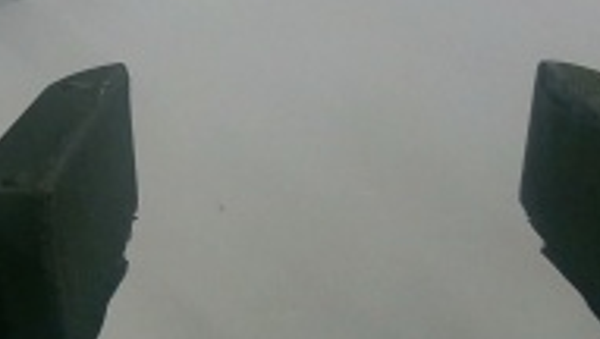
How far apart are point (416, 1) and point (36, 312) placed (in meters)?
0.230

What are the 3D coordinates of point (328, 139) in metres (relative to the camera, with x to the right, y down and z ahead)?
(0.009, -0.010, 0.228)

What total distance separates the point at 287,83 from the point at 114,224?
0.515 ft

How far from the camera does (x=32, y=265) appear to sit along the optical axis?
0.073 metres

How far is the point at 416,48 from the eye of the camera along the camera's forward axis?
10.12 inches

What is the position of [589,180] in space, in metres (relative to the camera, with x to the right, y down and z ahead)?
(0.037, 0.001, 0.090)

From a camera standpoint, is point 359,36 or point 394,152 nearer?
point 394,152

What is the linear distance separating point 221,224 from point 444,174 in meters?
0.073

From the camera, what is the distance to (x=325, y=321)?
189 mm

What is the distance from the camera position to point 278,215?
209 mm

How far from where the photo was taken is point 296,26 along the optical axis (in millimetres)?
262

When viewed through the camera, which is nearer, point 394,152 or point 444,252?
point 444,252

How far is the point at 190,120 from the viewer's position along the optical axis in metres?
0.231

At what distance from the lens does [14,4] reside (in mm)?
263

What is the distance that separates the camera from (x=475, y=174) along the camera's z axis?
0.727 ft

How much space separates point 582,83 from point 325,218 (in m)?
0.122

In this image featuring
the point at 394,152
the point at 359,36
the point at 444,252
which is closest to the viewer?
the point at 444,252

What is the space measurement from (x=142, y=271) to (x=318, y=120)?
78 mm

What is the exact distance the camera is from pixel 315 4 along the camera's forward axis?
0.887ft

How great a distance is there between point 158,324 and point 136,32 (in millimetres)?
120

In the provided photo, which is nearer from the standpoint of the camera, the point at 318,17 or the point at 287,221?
the point at 287,221

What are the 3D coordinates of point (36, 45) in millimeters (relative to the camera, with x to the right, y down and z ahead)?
(-99, -46, 250)

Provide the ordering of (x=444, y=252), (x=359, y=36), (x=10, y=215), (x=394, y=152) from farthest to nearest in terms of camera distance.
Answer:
(x=359, y=36) > (x=394, y=152) > (x=444, y=252) > (x=10, y=215)
